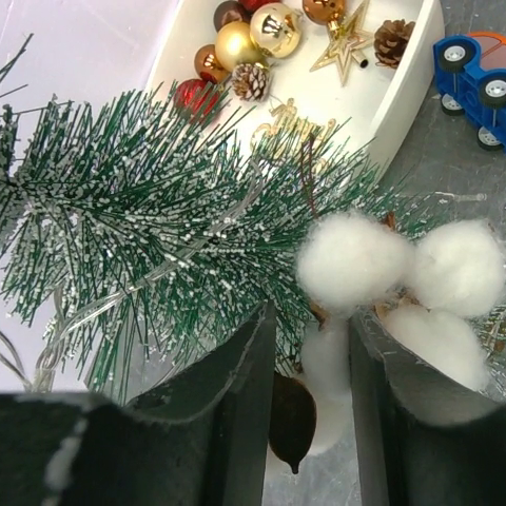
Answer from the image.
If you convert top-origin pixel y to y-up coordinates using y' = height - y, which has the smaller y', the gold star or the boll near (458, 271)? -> The boll.
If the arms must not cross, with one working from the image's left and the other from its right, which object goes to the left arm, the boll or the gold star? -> The gold star.
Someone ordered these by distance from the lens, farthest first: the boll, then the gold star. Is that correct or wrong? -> Wrong.
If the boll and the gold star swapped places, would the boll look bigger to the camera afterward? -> No.
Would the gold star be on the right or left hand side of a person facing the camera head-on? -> Left.
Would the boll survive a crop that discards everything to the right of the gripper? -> No.
